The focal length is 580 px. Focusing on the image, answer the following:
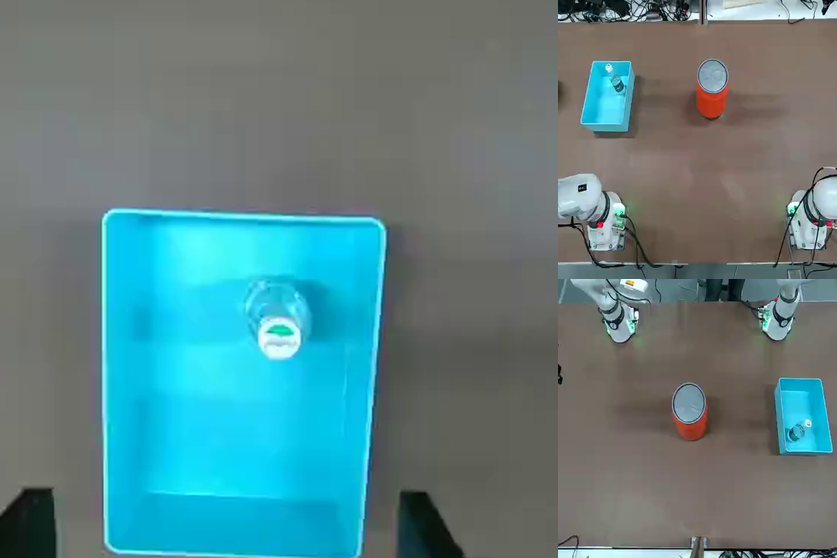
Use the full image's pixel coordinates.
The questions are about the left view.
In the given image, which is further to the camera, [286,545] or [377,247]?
[286,545]

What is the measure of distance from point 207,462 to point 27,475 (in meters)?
0.201

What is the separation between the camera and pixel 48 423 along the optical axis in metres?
0.616

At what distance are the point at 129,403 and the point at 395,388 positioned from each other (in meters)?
0.278

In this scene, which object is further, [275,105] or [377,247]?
[275,105]

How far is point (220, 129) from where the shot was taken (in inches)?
23.03

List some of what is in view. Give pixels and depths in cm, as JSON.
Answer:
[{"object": "tray", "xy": [170, 437], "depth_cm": 62.0}, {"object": "bottle", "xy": [276, 320], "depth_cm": 43.0}]

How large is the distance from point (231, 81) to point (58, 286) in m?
0.273

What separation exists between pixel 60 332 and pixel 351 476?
33.5 cm

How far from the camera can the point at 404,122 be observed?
0.588 meters

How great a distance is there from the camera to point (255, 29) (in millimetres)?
575

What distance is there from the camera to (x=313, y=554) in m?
0.553

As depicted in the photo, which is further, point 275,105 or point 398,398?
point 398,398

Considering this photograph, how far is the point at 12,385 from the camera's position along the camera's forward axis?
611mm

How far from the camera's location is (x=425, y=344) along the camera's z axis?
2.020 ft

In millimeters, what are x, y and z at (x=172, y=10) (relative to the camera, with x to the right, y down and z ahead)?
(-104, -260, 571)

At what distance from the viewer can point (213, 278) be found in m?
0.601

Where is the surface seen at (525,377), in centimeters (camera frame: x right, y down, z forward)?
(26.3, 10.5, 62.3)
